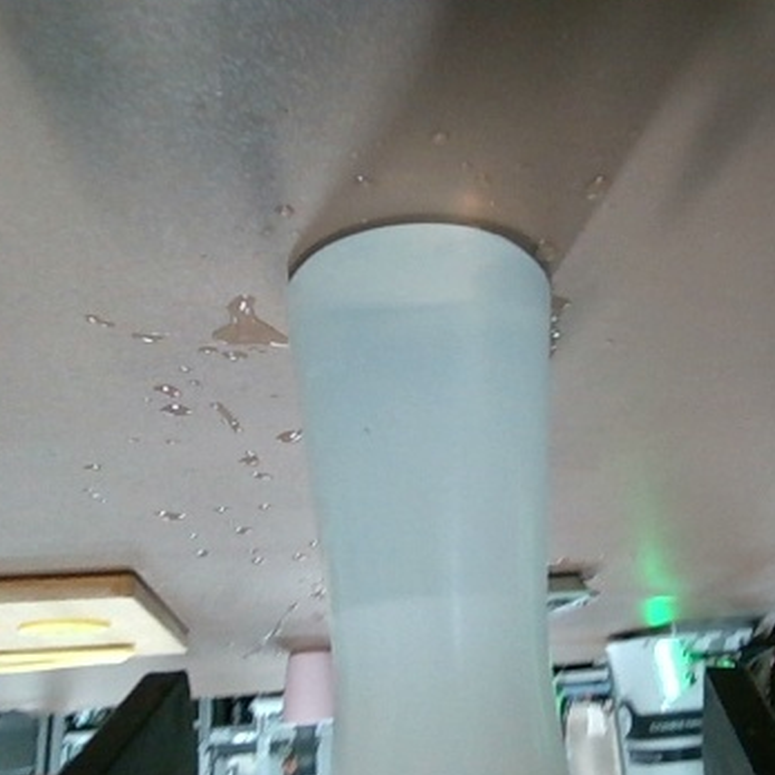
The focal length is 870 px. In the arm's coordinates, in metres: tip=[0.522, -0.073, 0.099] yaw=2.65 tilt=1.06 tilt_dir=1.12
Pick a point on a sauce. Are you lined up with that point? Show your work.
Sauce: pixel (425, 494)
Spot straight below the gripper: (427, 208)
Gap right in the picture ≈ -0.004 m
Gap up in the picture ≈ -0.012 m
Picture right, in the arm's axes = (cos(yaw), sin(yaw)) = (cos(2.65), sin(2.65)) = (-0.882, 0.472)
Picture up, in the arm's axes = (-sin(yaw), cos(yaw)) = (-0.472, -0.882)
Move = gap right × picture right + gap up × picture up = -0.004 × (-0.882, 0.472) + (-0.012) × (-0.472, -0.882) = (0.009, 0.009) m
Goal = tip + move = (0.522, -0.073) + (0.009, 0.009) = (0.531, -0.064) m
Length of the move = √(0.009² + 0.009²) = 0.013 m
Lined up (within 0.02 m)? 0.013 < 0.02, so yes
